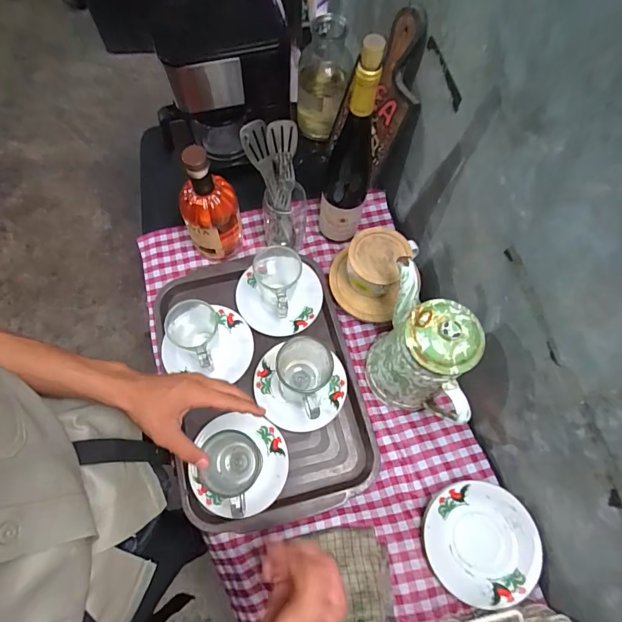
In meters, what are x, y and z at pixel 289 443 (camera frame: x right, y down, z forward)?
(-0.037, 0.211, 0.604)

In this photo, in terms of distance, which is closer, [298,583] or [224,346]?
[298,583]

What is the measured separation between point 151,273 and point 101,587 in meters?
0.482

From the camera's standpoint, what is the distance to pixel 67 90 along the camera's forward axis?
1550 mm

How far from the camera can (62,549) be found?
0.288 metres

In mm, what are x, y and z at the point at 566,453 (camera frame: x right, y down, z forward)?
(291, 164, 451)

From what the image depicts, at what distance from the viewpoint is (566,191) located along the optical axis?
39.1cm

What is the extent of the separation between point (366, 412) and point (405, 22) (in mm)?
587

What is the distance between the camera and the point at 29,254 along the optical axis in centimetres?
138.4

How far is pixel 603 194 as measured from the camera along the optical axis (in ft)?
1.167

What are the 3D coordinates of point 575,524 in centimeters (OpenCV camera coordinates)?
(30.7, 25.0, 45.6)

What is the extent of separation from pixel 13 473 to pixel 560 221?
53.5 centimetres

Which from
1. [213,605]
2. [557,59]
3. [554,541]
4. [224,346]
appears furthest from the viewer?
[213,605]

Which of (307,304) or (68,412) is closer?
(68,412)

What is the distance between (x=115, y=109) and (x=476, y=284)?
162.8 cm

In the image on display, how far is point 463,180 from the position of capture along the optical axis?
0.553m

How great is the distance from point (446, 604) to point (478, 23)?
28.65 inches

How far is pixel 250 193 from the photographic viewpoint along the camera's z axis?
0.747 m

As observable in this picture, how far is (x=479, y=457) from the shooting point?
1.937 feet

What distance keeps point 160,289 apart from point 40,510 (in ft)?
1.443

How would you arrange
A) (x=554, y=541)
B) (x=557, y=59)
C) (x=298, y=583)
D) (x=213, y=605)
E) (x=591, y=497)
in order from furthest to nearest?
(x=213, y=605)
(x=554, y=541)
(x=591, y=497)
(x=557, y=59)
(x=298, y=583)

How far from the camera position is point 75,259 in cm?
138.9
